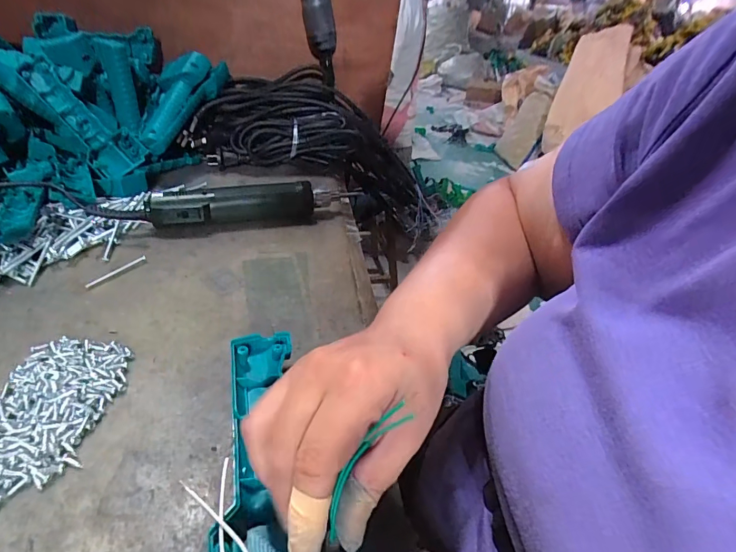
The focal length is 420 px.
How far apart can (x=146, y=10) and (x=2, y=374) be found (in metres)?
0.645

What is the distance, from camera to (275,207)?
475 millimetres

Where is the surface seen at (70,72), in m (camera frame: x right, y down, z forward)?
(-0.375, -0.256, 0.485)

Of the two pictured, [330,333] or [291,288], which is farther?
[291,288]

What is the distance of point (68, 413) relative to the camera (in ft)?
0.817

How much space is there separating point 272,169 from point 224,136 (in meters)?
0.080

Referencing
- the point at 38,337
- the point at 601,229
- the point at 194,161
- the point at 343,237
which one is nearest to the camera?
the point at 601,229

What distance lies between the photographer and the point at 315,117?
584 millimetres

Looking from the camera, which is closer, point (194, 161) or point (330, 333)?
point (330, 333)

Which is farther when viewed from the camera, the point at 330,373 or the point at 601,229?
the point at 601,229

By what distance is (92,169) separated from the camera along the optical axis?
18.55 inches

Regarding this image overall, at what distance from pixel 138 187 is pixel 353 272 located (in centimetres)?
29.4

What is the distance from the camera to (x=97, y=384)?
269mm

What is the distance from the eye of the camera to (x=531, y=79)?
2337 millimetres

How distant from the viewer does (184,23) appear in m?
0.655

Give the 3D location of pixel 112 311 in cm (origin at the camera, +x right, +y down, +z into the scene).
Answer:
(-22.0, 3.0, 33.5)

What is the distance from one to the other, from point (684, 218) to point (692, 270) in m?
0.029

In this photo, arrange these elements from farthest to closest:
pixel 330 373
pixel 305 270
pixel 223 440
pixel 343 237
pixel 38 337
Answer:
pixel 343 237 → pixel 305 270 → pixel 38 337 → pixel 223 440 → pixel 330 373

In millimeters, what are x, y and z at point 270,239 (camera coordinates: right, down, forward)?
(-110, -40, 450)

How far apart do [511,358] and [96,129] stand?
53.4 cm

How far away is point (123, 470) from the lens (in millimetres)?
234

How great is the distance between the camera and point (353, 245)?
18.14 inches

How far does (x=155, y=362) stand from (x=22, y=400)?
0.274 ft
